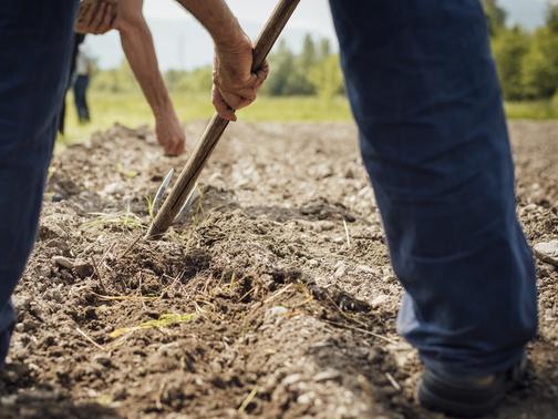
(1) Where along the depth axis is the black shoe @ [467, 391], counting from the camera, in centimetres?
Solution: 104.8 centimetres.
